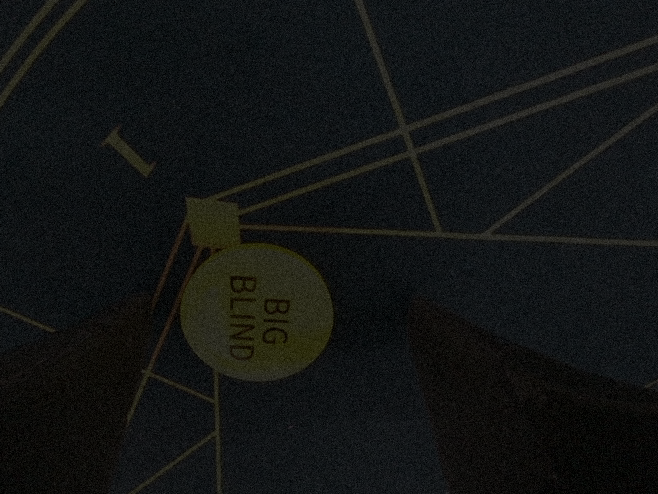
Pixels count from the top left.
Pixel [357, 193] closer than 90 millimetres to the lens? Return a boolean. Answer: False
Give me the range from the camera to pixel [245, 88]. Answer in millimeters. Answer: 122 millimetres
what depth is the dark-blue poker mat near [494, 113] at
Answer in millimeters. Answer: 131 millimetres
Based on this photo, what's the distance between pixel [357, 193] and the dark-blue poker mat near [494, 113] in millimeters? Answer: 44 millimetres
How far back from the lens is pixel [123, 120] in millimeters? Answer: 122 millimetres
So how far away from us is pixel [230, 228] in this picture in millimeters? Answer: 137 millimetres
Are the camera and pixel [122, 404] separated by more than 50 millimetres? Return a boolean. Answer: True
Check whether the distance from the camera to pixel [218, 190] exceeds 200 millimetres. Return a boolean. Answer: False
